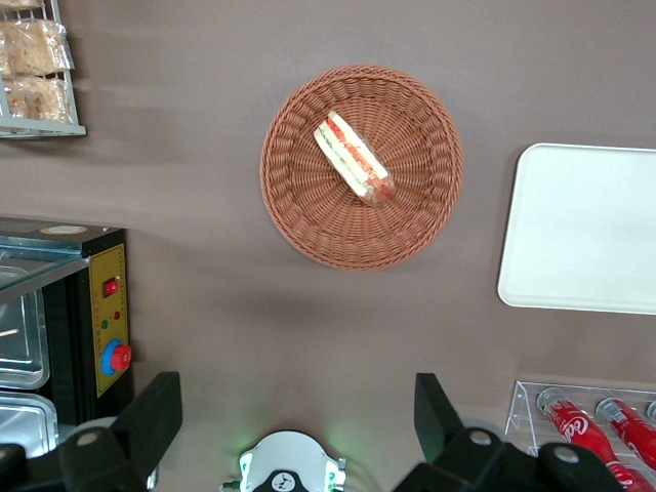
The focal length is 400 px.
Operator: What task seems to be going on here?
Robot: Handling packaged food
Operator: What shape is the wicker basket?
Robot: Round
Operator: Tell the distance of the fingers tips to the sandwich located at [355, 159].
Robot: 40.5cm.
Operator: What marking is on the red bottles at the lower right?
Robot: The red bottles have white lettering on them.
